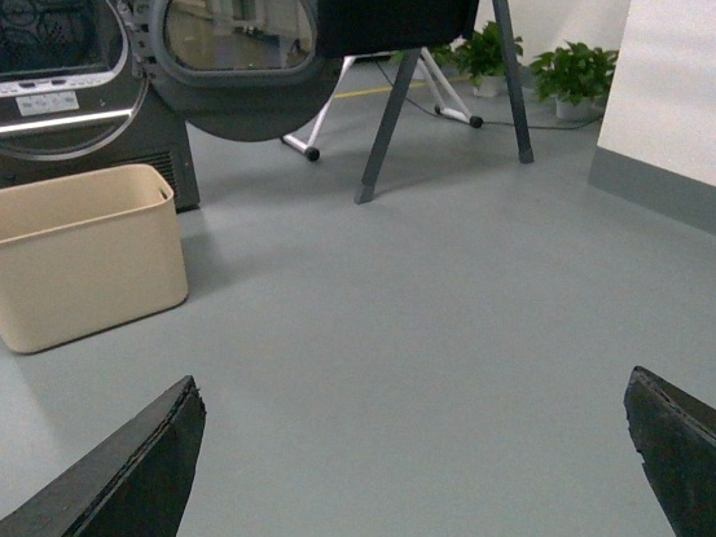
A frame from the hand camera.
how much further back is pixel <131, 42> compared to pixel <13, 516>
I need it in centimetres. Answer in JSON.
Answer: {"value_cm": 103.0}
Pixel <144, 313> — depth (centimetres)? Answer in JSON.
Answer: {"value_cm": 103.0}
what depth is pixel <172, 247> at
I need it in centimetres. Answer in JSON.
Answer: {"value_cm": 100.7}
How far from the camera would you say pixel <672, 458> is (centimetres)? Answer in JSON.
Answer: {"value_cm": 8.5}
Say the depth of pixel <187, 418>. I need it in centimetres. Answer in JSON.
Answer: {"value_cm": 9.2}
